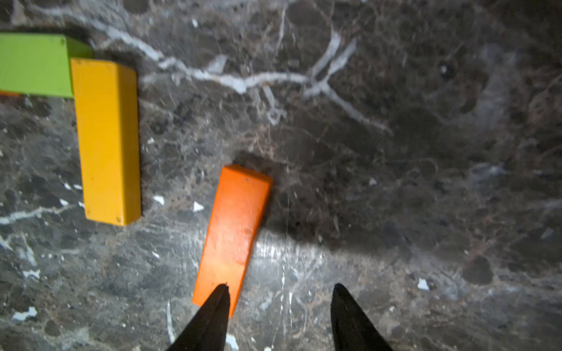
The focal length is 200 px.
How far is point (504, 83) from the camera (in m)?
0.097
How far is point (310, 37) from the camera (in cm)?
10.5
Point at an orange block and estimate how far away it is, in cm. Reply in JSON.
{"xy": [243, 192], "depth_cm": 11.1}
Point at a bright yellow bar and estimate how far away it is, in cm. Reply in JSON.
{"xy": [104, 82], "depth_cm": 11.0}
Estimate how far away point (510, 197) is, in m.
0.105
